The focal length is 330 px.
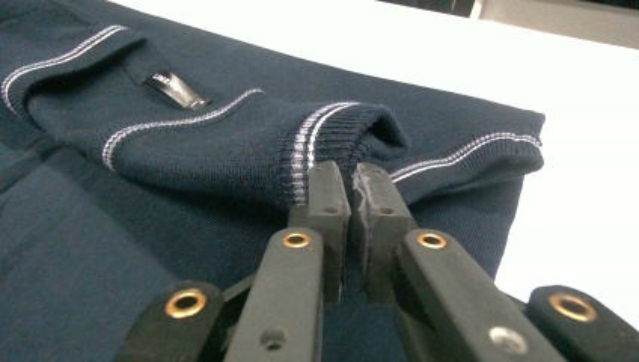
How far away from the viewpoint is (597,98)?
268mm

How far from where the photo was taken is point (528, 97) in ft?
0.887

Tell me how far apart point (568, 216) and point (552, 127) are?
87 millimetres

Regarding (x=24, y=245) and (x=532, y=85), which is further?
(x=532, y=85)

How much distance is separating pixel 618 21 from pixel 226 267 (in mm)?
1705

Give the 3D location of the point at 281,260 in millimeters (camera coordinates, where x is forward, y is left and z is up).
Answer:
(66, 8, -16)

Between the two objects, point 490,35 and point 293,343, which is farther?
point 490,35

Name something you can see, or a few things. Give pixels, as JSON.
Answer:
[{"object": "small label", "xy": [175, 89]}]

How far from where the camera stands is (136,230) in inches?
7.06

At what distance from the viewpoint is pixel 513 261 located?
0.555 ft

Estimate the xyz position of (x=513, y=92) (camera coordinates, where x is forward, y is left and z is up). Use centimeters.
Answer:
(27.5, -16.4, 7.4)

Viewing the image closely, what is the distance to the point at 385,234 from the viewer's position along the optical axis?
8.0 centimetres

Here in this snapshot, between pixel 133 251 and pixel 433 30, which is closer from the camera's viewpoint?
pixel 133 251

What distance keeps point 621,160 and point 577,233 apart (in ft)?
0.271

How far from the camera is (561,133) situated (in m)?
0.238

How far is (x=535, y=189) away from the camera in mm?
202

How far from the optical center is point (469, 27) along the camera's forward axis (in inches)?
14.58

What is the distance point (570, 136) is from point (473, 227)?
0.125 metres
